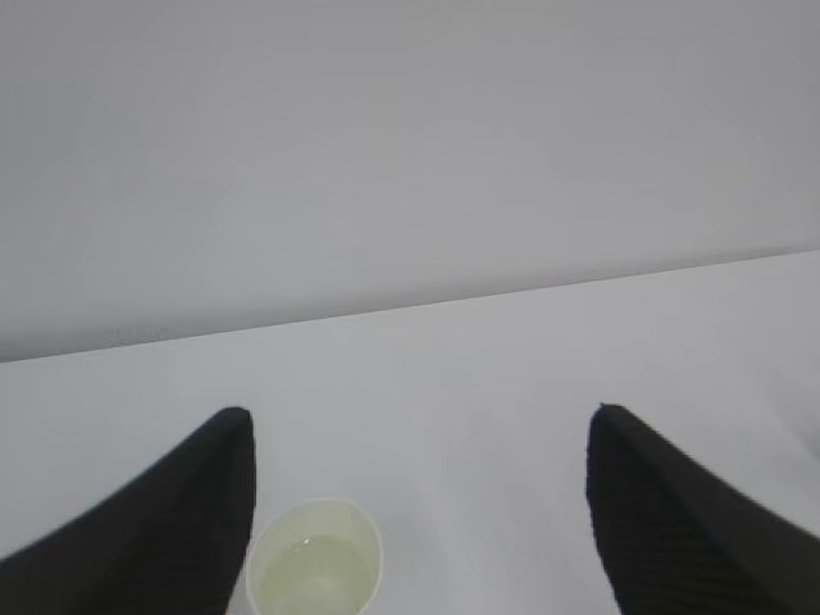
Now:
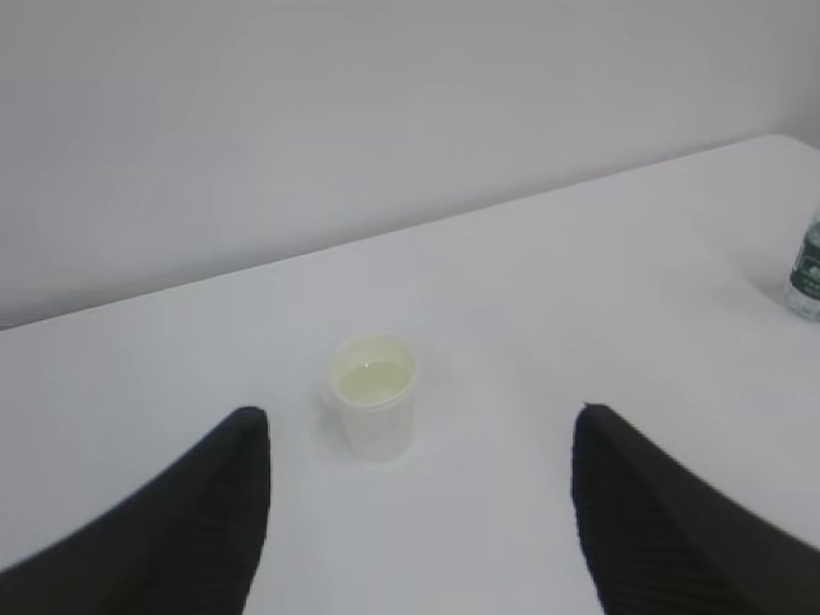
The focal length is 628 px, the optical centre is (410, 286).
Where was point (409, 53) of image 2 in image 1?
[420, 114]
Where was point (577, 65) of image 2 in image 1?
[617, 156]
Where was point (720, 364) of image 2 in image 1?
hidden
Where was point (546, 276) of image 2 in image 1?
[553, 412]
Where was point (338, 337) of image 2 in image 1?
[277, 469]
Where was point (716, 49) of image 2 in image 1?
[776, 158]
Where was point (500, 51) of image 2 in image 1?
[531, 128]
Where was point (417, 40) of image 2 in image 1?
[432, 100]
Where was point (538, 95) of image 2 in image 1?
[567, 183]
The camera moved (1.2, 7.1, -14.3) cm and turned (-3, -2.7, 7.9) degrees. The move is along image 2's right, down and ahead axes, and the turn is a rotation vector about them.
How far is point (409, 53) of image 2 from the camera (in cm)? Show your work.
In image 1: (420, 114)
Lens distortion: small
With the camera's turn undone = (420, 114) rotated by (3, 2.7, -7.9) degrees = (423, 76)
Parallax in y = 76 - 53 = 23 px
Pixels from centre = 76 - 286 = -210 px
Depth = (focal length * move down - pixels from centre * move ahead) / parallax = (628 * 7.1 - (-210) * (-14.3)) / 23 = (4458.8 - 3003) / 23 = 1455.8 / 23 = 63.3 cm
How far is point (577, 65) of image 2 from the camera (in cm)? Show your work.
In image 1: (617, 156)
Lens distortion: small
With the camera's turn undone = (617, 156) rotated by (3, 2.7, -7.9) degrees = (630, 89)
Parallax in x = 630 - 577 = 53 px
Pixels from centre = 630 - 410 = 220 px
Depth = (focal length * move right - pixels from centre * move ahead) / parallax = (628 * 1.2 - 220 * (-14.3)) / 53 = (753.6 - (-3146)) / 53 = 3899.6 / 53 = 73.6 cm
